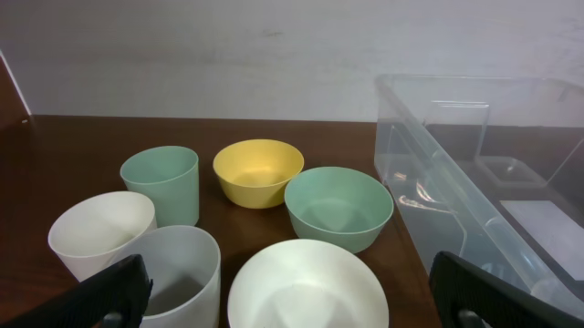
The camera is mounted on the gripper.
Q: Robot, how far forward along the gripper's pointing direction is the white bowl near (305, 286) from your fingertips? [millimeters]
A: 126 mm.
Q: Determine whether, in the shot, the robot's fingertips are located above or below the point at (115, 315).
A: Above.
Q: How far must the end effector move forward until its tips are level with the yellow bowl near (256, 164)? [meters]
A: 0.330 m.
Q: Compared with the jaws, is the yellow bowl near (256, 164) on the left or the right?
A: Left.
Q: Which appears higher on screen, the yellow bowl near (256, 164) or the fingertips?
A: The yellow bowl near (256, 164).
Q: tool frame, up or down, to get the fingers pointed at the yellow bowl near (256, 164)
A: Down.
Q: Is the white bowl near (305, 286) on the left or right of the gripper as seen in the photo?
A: Right.
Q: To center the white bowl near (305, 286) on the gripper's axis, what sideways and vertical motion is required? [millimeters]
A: 12 mm right; 150 mm down.
